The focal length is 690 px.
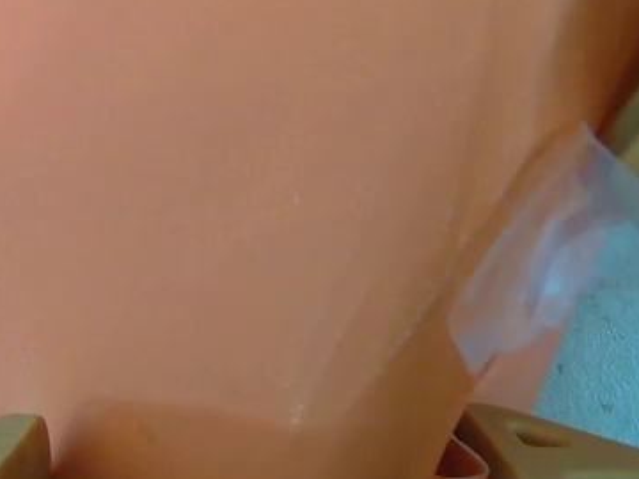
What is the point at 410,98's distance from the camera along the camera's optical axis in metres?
0.070

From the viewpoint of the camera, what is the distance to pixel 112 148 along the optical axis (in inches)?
3.45

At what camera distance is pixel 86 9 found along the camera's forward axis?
0.091 m

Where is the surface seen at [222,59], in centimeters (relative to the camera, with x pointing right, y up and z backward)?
(-1.1, 2.1, -8.0)

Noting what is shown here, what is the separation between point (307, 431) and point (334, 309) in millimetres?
13

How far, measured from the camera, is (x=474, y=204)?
6.7 cm

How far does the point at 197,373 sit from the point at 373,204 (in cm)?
2.9

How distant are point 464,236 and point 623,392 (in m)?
0.079

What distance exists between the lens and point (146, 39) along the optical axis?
0.086m

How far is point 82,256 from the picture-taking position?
0.089m

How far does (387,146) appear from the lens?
0.071 metres

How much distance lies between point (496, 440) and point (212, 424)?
0.032 m

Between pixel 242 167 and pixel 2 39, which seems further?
pixel 2 39

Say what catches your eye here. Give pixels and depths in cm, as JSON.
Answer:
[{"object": "paper", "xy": [213, 121], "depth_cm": 8.1}]

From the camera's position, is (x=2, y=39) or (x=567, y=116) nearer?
(x=567, y=116)

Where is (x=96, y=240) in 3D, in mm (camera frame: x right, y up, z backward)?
(-29, 0, -88)

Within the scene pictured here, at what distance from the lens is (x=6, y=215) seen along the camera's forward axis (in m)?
0.097
